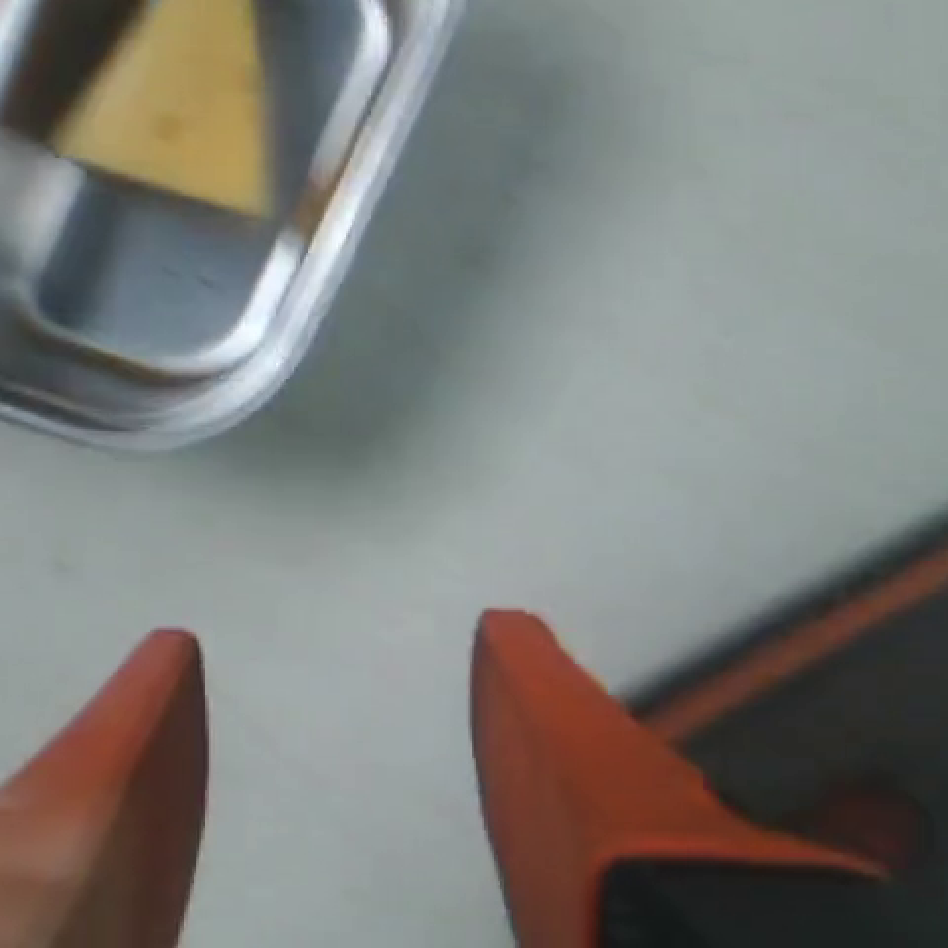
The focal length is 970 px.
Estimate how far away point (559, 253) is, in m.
0.258
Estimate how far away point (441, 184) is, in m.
0.256
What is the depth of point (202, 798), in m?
0.113
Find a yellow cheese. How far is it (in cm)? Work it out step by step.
Pixel: (170, 113)
Edge pixels: (74, 107), (263, 107)
Apparent span = 263 - 74 = 189 px
Real span ~ 4.3 cm
Depth = focal length * real span / apparent span = 970 * 4.3 / 189 = 22.1 cm
